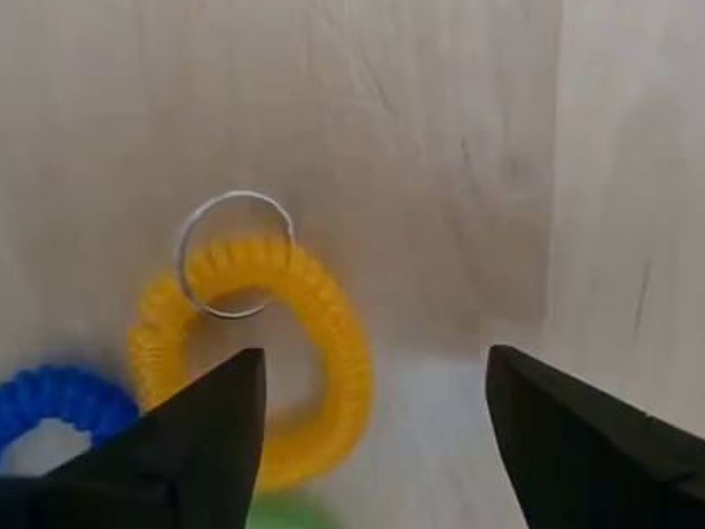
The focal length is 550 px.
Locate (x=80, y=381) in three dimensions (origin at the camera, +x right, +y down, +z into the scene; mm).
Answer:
(-55, 24, 106)

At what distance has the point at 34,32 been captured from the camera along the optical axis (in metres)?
0.095

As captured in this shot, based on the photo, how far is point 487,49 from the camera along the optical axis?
105 mm

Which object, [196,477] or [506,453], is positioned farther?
[506,453]

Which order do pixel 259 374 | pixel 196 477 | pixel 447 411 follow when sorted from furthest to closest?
1. pixel 447 411
2. pixel 259 374
3. pixel 196 477

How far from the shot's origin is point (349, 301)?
112 millimetres

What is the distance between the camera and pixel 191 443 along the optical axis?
0.065 metres

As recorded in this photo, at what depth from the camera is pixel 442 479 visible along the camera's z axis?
123mm

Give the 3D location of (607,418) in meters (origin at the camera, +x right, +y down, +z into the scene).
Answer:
(0.034, 0.021, 0.075)

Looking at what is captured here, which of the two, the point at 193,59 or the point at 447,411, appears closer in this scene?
the point at 193,59

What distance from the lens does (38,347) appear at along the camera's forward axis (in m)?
0.107

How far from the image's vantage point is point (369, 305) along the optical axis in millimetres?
112

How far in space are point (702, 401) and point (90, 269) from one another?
135 millimetres

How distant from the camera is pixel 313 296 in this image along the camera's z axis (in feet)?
0.341

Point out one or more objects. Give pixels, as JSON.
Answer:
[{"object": "yellow keychain", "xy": [267, 374]}]

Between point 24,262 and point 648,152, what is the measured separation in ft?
0.412

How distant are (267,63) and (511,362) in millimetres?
70
